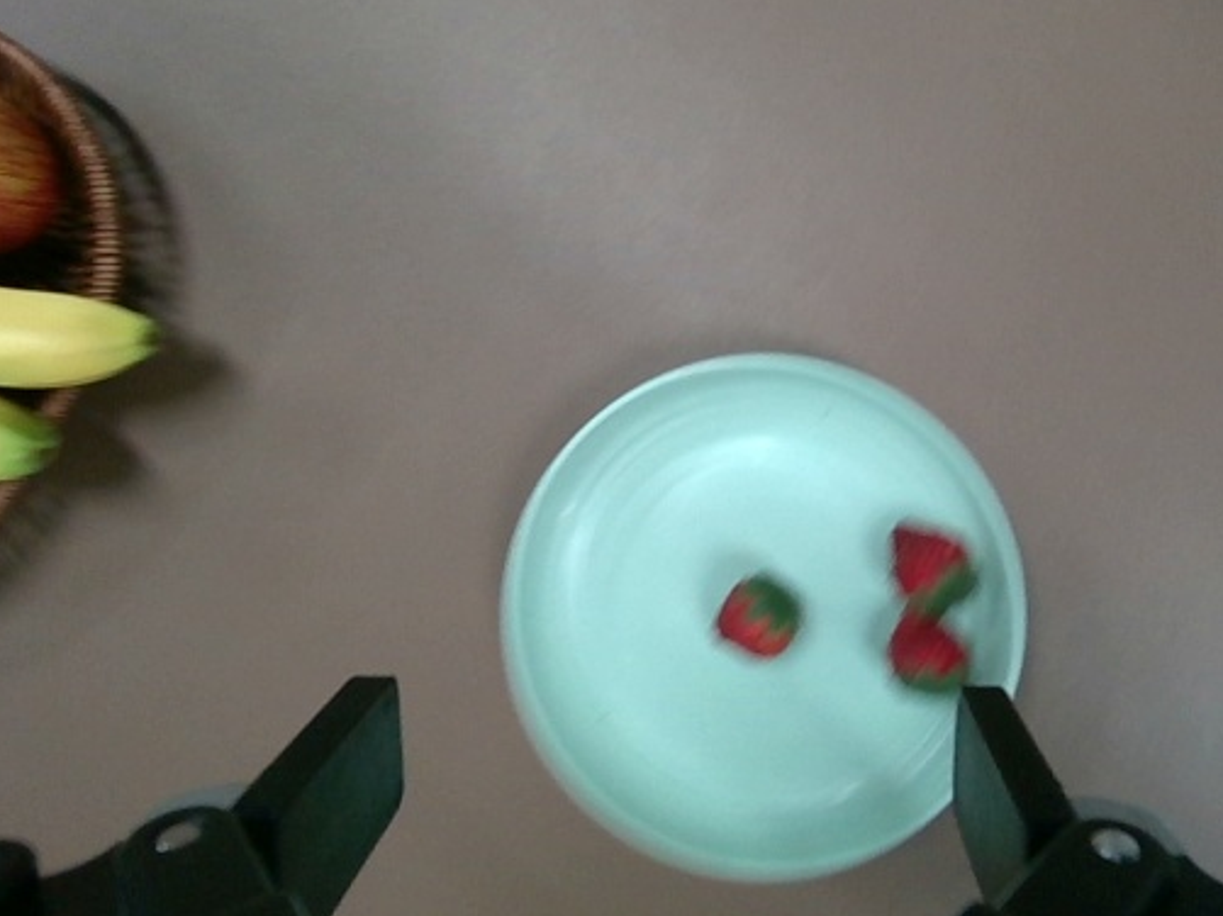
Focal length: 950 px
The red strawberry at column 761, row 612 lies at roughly 36 centimetres from the camera.
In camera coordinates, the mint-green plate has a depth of 38 centimetres.
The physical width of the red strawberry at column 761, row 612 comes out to 3 centimetres.
